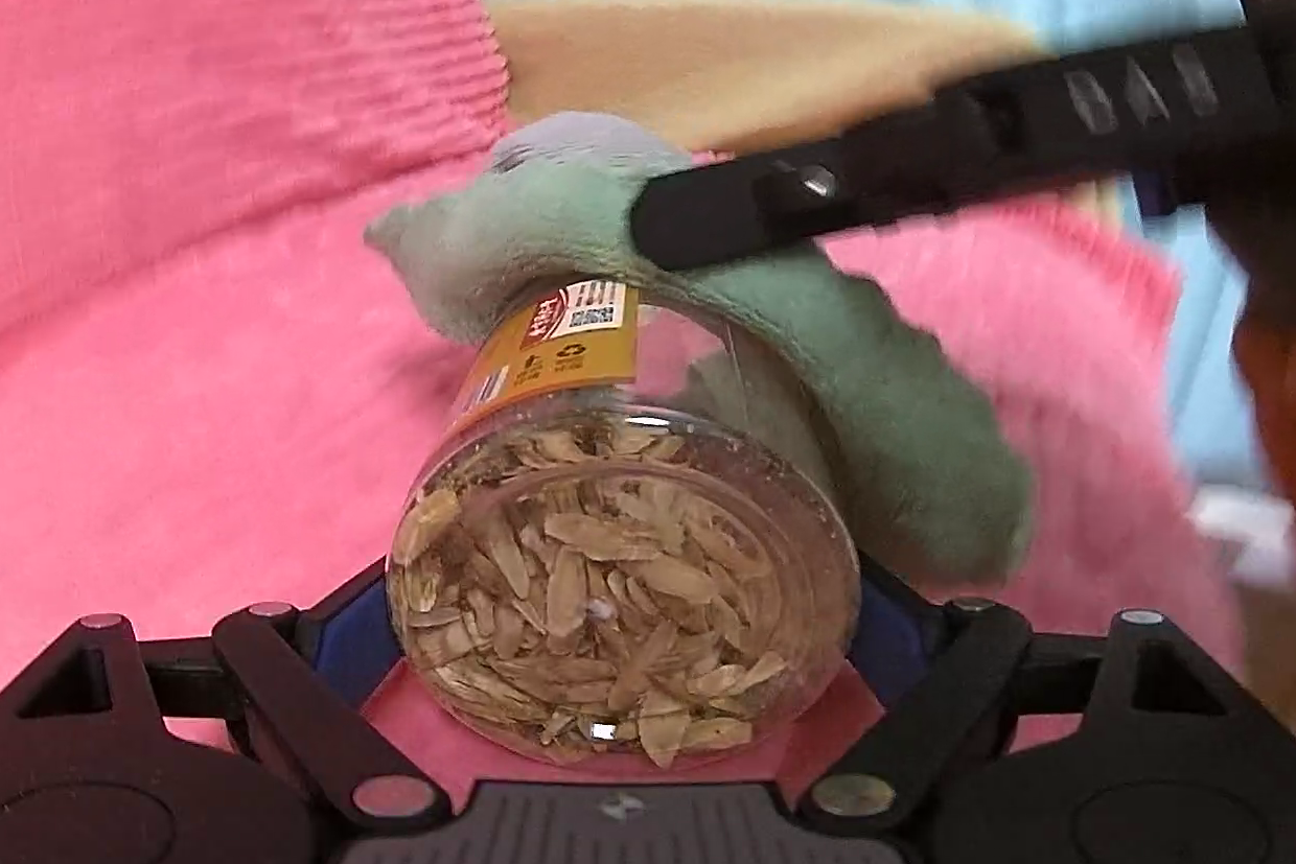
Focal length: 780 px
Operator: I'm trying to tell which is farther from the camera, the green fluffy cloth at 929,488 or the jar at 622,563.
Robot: The green fluffy cloth is further away.
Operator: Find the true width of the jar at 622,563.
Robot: Around 6.9 cm, I'd say.
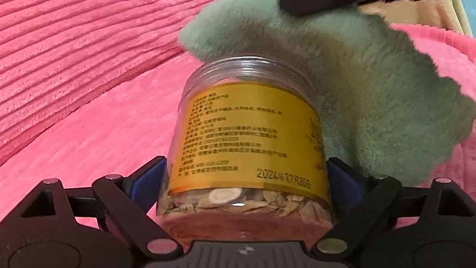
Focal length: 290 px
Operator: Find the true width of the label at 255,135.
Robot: Around 6.0 cm, I'd say.
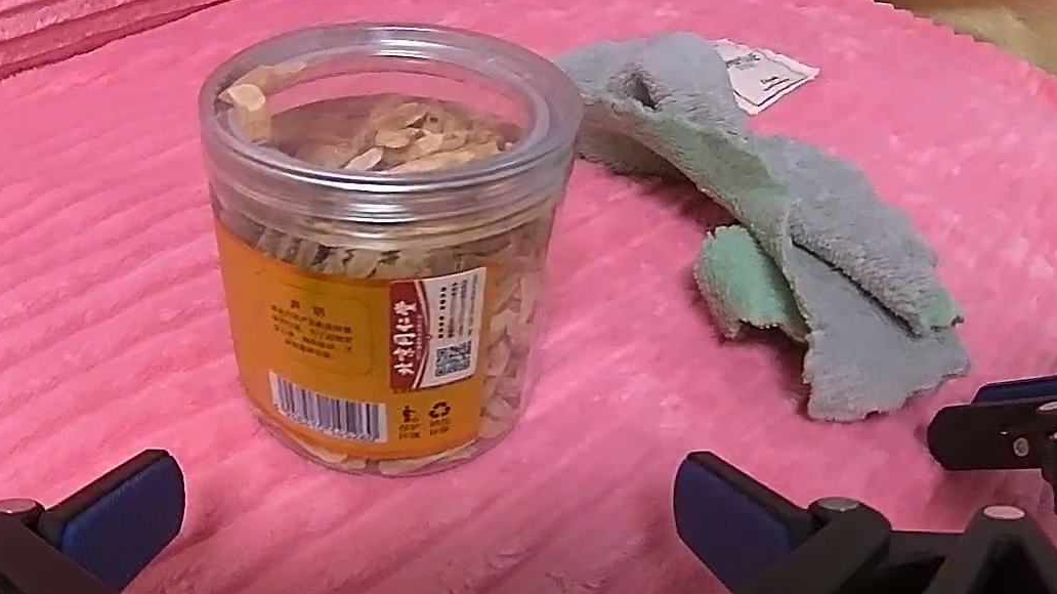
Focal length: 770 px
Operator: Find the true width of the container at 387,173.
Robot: Around 7.7 cm, I'd say.
